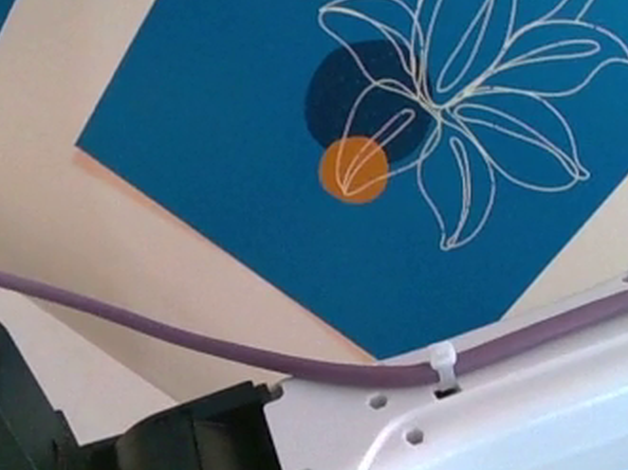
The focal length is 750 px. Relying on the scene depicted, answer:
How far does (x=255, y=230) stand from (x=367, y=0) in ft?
0.727

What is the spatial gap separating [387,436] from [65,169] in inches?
22.09

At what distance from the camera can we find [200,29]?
2.195 ft

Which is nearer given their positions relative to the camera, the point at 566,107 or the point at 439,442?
the point at 439,442

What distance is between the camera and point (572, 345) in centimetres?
24.6

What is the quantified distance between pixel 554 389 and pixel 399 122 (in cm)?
45.9

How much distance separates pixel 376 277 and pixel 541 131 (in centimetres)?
18.9

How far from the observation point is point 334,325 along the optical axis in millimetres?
718

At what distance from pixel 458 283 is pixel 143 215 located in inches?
11.93

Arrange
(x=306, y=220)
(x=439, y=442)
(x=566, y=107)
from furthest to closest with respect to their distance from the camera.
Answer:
(x=306, y=220) > (x=566, y=107) > (x=439, y=442)

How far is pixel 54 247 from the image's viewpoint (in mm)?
730

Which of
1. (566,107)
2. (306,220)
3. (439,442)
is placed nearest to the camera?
(439,442)

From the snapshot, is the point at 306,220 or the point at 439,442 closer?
the point at 439,442

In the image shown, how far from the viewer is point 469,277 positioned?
0.694 m

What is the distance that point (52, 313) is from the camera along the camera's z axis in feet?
2.400

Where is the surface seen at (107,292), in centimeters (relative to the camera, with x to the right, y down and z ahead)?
(-20.8, 5.8, 73.4)

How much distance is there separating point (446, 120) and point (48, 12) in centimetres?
36.9

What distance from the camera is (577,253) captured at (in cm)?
67.8

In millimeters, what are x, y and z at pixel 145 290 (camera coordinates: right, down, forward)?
(-168, 56, 730)

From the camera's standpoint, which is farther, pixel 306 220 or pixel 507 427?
pixel 306 220

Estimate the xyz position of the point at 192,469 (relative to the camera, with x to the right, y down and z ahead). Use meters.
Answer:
(-0.039, 0.075, 0.232)

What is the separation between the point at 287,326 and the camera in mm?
723

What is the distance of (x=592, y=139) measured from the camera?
65.6 centimetres
